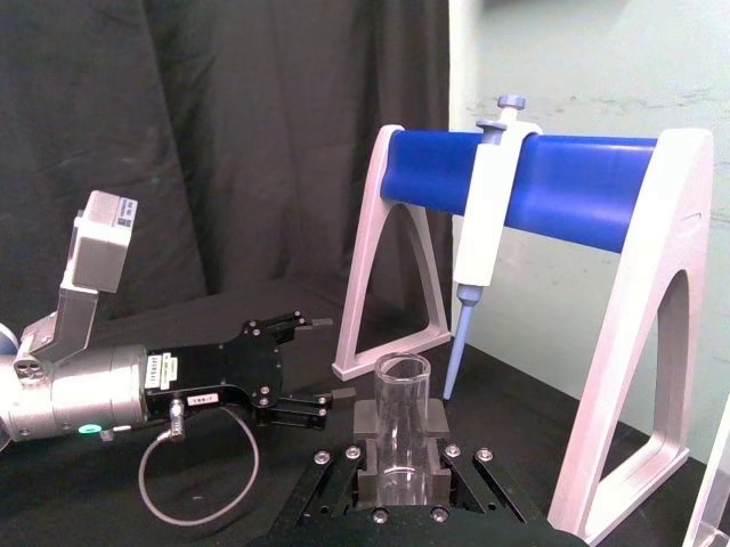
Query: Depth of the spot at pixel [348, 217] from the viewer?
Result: 85.5 centimetres.
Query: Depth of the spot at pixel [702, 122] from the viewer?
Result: 56.0 centimetres.
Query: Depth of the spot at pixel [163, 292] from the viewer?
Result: 73.2 centimetres.
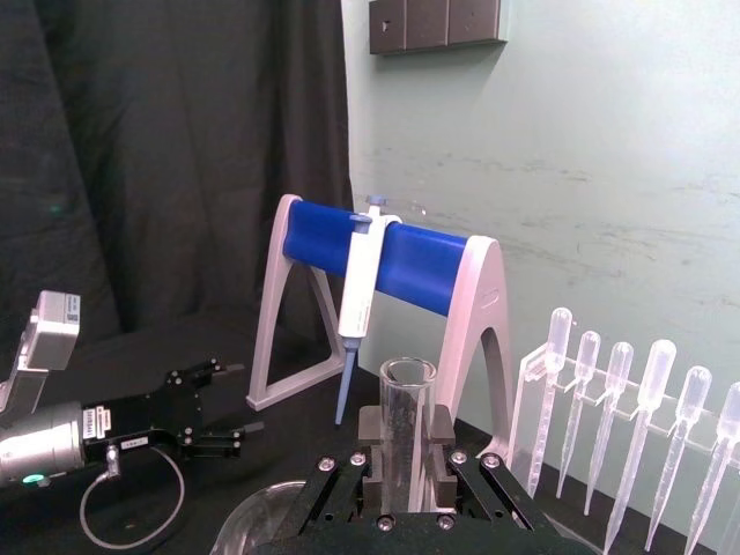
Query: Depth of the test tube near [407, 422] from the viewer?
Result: 14.2 centimetres.
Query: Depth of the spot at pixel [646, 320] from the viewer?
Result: 67.4 centimetres.
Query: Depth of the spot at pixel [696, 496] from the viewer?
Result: 67.9 centimetres.
